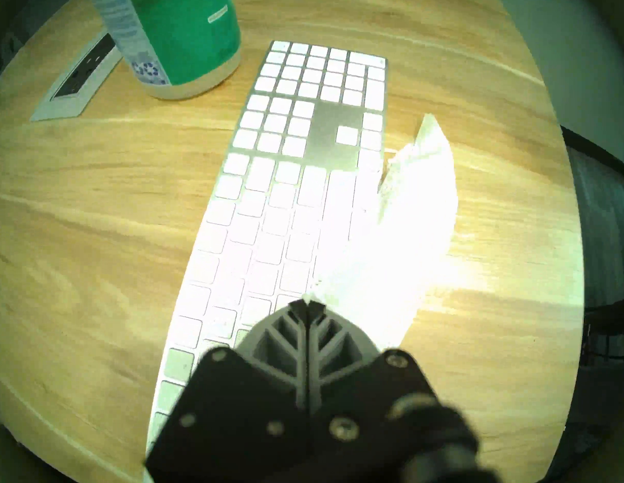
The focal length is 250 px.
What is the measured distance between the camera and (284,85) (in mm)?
200

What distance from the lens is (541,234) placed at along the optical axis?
0.169 m

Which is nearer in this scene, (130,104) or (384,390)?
(384,390)

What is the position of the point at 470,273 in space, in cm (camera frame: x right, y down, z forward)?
(10.6, 2.1, 16.0)

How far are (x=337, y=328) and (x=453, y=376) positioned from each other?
0.319 ft

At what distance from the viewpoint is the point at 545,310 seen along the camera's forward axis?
0.151 m

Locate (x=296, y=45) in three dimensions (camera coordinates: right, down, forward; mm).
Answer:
(-14, -188, 218)

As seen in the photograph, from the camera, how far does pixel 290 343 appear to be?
9.9cm

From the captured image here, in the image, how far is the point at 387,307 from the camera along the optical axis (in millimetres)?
149

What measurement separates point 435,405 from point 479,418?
0.126 meters

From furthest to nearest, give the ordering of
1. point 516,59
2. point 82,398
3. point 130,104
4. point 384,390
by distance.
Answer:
point 516,59 > point 130,104 > point 82,398 > point 384,390

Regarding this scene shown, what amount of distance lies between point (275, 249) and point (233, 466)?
0.122 meters

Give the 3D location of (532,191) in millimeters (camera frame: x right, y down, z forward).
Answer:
(182, -41, 181)

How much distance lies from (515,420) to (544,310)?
3.09 inches

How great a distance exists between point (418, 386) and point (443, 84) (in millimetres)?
260

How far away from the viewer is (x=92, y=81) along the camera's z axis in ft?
0.729

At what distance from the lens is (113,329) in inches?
5.69

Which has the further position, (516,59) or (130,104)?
(516,59)

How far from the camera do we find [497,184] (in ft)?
0.596

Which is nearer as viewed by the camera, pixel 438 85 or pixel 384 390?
pixel 384 390

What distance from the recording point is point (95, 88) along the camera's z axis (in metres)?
0.217

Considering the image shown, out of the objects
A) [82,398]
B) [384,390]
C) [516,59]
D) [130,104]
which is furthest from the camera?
[516,59]

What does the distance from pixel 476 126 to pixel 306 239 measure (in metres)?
0.182
